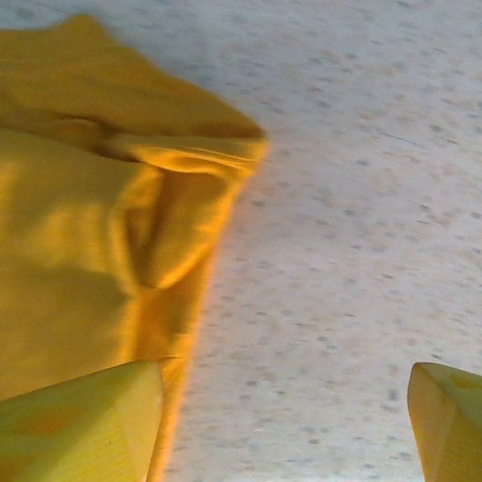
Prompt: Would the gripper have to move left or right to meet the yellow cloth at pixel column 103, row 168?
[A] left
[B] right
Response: A

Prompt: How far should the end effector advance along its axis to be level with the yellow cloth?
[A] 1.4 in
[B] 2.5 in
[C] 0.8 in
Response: B

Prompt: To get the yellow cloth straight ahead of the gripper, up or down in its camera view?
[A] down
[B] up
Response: B

